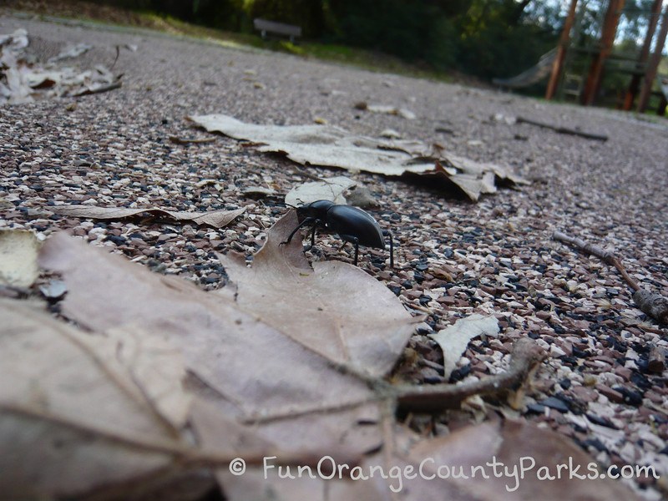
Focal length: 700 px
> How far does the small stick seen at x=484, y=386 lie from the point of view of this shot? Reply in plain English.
In camera coordinates, the small stick seen at x=484, y=386 has a depth of 13.7 cm.
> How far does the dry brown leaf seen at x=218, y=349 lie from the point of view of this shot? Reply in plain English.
In camera coordinates, the dry brown leaf seen at x=218, y=349 has a depth of 12.7 cm.
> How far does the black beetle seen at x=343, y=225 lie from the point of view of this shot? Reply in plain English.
In camera coordinates, the black beetle seen at x=343, y=225 has a depth of 19.6 cm.
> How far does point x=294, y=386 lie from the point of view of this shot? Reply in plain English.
In camera coordinates, point x=294, y=386 has a depth of 12.4 cm.
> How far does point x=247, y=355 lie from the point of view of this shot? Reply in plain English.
In camera coordinates, point x=247, y=355 has a depth of 12.8 cm.
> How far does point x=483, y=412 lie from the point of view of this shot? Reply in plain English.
In camera coordinates, point x=483, y=412 has a depth of 13.9 cm.
